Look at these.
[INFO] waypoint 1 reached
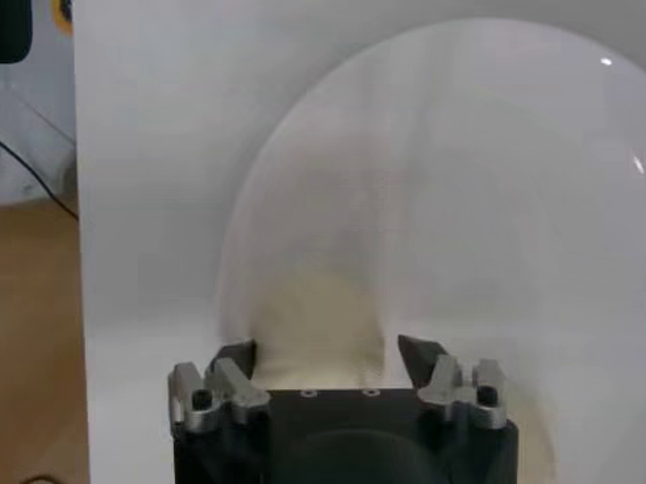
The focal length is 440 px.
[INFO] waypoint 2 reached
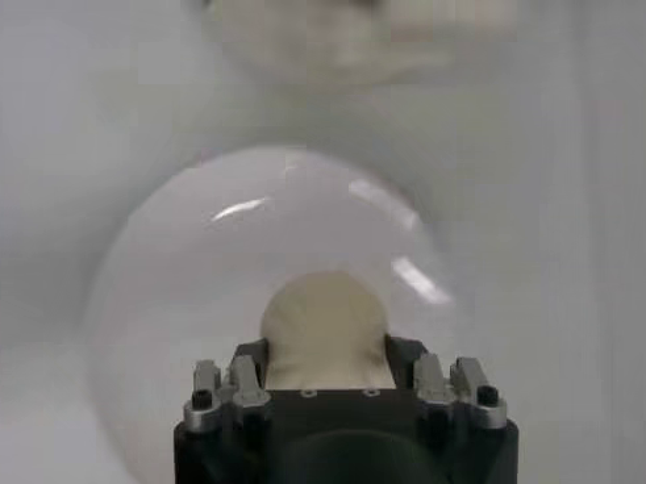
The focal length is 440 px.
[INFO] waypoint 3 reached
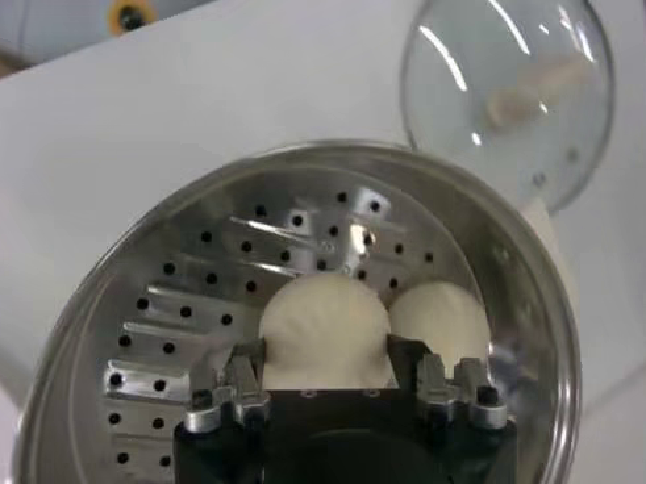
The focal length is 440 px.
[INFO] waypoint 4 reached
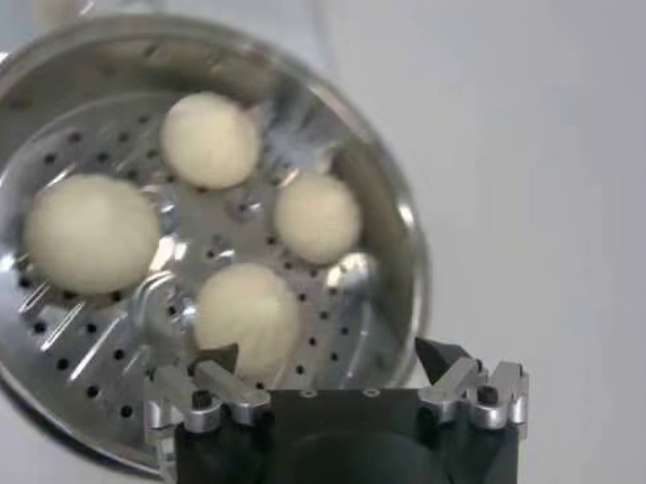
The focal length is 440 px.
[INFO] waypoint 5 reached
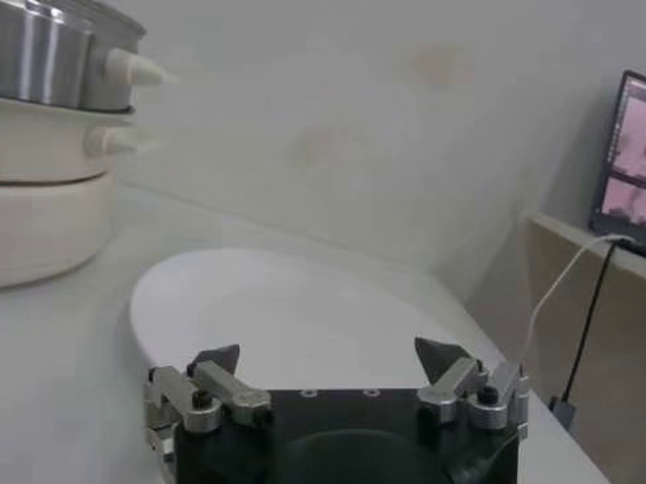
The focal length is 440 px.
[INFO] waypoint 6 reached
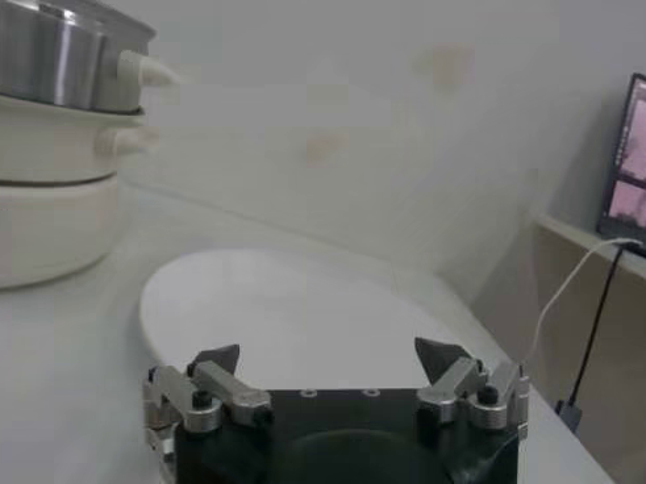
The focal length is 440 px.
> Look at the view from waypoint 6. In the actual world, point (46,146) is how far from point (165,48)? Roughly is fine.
about 16 inches
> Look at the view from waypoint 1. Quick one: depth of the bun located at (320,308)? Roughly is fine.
about 10 inches
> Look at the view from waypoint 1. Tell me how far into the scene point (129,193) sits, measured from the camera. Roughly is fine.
about 9 inches
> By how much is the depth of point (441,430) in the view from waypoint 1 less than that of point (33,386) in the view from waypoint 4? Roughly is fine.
3 inches
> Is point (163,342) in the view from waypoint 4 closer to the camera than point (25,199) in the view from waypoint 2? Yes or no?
yes
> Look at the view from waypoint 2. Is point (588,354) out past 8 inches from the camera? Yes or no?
yes
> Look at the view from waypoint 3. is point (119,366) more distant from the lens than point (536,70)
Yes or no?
no
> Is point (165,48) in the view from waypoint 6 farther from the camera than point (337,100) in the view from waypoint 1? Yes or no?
yes
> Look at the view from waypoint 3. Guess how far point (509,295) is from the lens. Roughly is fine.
about 12 inches
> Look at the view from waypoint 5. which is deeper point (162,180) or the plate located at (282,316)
point (162,180)
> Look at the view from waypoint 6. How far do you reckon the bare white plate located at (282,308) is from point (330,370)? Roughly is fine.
about 4 inches
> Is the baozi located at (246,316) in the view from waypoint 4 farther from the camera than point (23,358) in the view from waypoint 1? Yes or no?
no
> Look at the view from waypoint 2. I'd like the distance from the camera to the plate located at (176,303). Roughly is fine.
about 14 inches
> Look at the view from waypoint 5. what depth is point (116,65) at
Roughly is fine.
about 13 inches
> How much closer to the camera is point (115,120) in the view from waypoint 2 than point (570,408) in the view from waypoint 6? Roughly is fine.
5 inches
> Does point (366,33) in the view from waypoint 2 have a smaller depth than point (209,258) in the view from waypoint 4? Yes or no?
no
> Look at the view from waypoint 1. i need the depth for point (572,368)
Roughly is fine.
about 11 inches
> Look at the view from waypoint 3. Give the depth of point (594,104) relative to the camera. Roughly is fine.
about 21 inches
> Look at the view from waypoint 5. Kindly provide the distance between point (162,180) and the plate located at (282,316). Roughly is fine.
about 15 inches
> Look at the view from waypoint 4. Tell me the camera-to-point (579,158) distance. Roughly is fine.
about 17 inches
